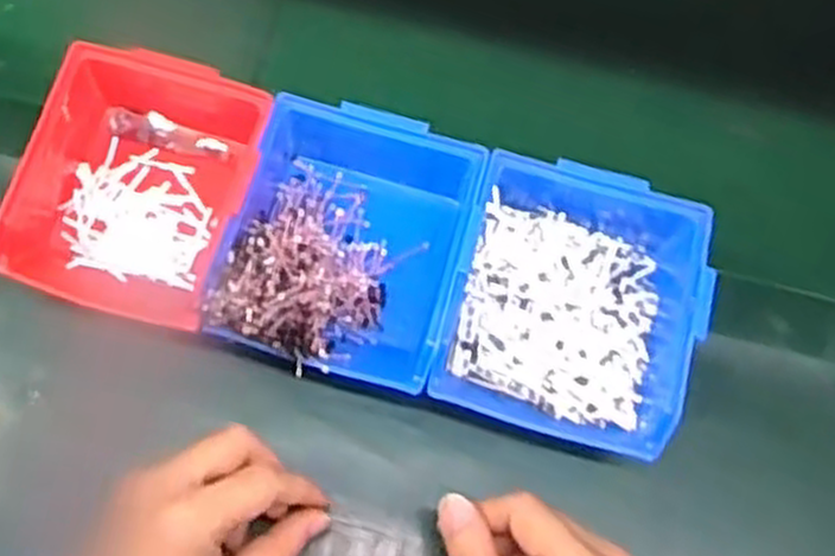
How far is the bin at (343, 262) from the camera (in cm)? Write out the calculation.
Edges: (375, 110), (300, 374)
Real span ≈ 15.0 cm
Apparent span = √((375 − 300)² + (374 − 110)²) = 274 px
Focal length ≈ 930 px
Distance = focal length × real span / apparent span = 930 × 15.0 / 274 = 50.9 cm
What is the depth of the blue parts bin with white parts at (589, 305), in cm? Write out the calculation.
Edges: (616, 173), (538, 433)
Real span ≈ 14.7 cm
Apparent span = √((616 − 538)² + (433 − 173)²) = 271 px
Distance = focal length × real span / apparent span = 930 × 14.7 / 271 = 50.4 cm
